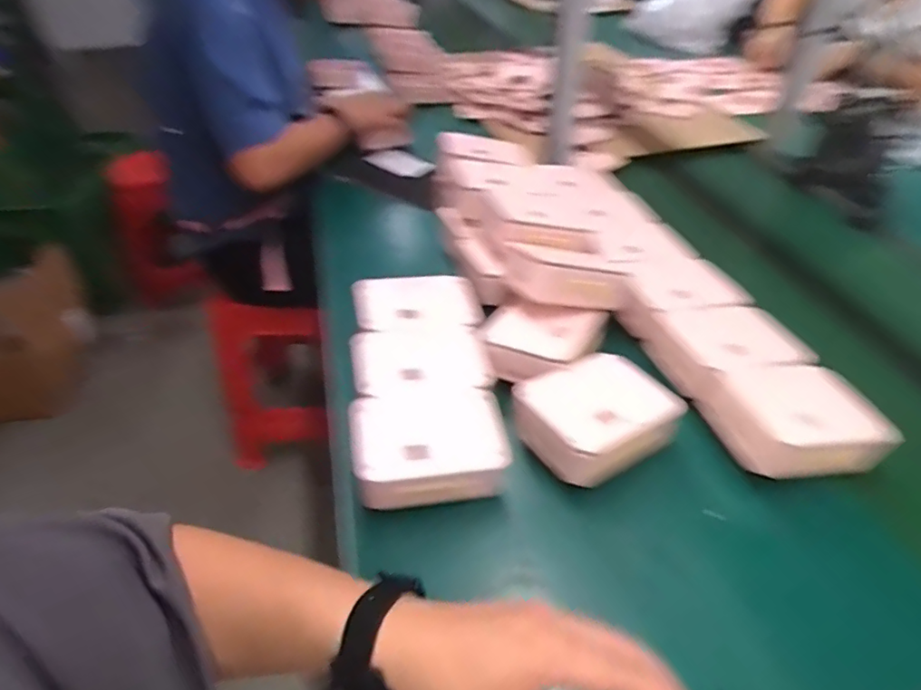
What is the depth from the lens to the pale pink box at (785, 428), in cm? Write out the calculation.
Edges: (705, 421), (890, 421)
Actual span parallel to the image plane ≈ 17.3 cm
Span in pixels = 890 - 705 = 185 px
Focal length ≈ 560 px
Depth = focal length * actual span / span in pixels = 560 * 17.3 / 185 = 52.4 cm
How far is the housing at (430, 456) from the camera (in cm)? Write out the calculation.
Edges: (351, 450), (510, 450)
Actual span parallel to the image plane ≈ 15.1 cm
Span in pixels = 510 - 351 = 159 px
Depth = focal length * actual span / span in pixels = 560 * 15.1 / 159 = 53.2 cm
